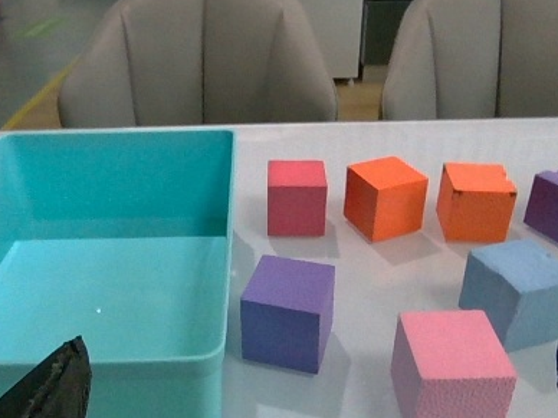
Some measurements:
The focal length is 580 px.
Compute the norm of the vector from the spot at (374, 244) to the spot at (394, 236).
Options: 0.042 m | 0.025 m
0.025 m
I need to know which is nearer the camera, the spot at (374, 244) or the spot at (410, 300).
Options: the spot at (374, 244) | the spot at (410, 300)
the spot at (410, 300)
What depth would a depth sensor at the camera report for the spot at (482, 16)?
Options: 1.096 m | 0.730 m
1.096 m
Looking at this photo, what's the depth of the spot at (545, 319)?
Options: 0.799 m | 0.449 m
0.449 m
please estimate depth for the spot at (25, 197)
Options: 1.027 m | 0.606 m | 0.358 m | 0.211 m
0.606 m
does the spot at (394, 236) sit further than 1.4 m away from the lens
Options: No | Yes
No
How far away does the spot at (309, 46) sit from the point where this was shot?
Options: 0.525 m | 2.086 m | 4.157 m | 1.047 m
1.047 m
